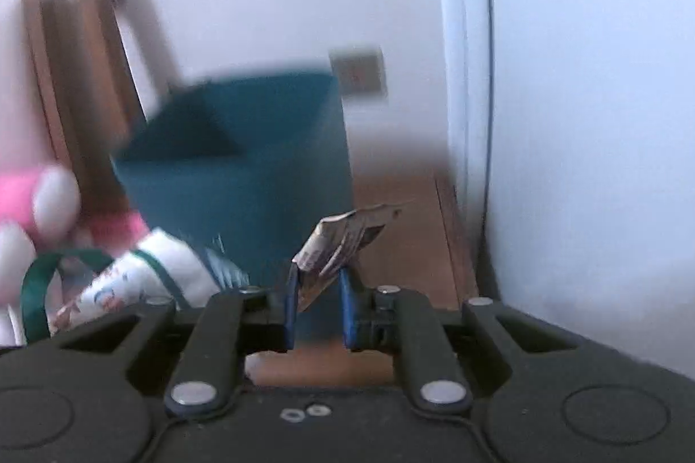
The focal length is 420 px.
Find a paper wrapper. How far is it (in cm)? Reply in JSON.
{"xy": [343, 235], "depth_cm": 12.6}
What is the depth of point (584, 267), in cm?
30.8
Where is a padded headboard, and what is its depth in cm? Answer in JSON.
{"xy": [21, 81], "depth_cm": 56.8}
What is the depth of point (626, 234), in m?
0.24
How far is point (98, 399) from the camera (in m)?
0.05
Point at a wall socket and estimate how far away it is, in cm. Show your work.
Location: (358, 71)
Edges: (355, 49), (359, 97)
Size in the image = √((359 − 355)² + (97 − 49)²) = 48 px
Physical size ≈ 7.9 cm
Distance from the camera = focal length × physical size ÷ size in the image = 420 × 7.9 ÷ 48 = 69.1 cm
